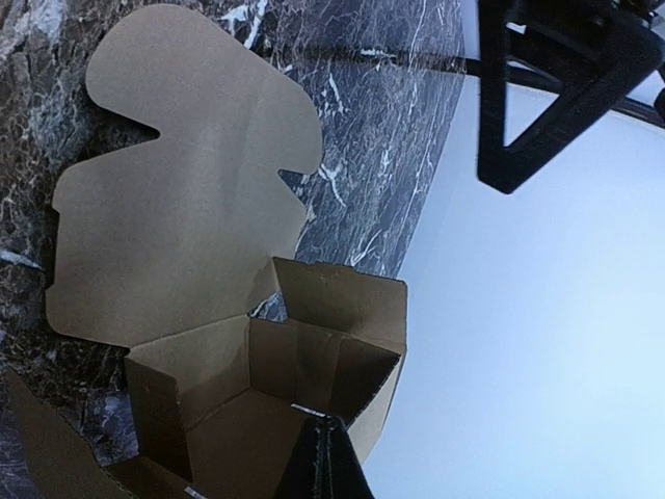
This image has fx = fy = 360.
[INFO] camera-to-point at (501,473) distance: 46.2 centimeters
[INFO] the point at (23,336) depth value: 10.8 centimeters
[INFO] the point at (569,298) distance to camera: 51.0 centimeters
[INFO] depth of the point at (267,440): 19.9 centimeters
[INFO] the point at (497,90) camera range: 9.9 centimeters
[INFO] the point at (559,373) distance from viewpoint: 48.1 centimeters
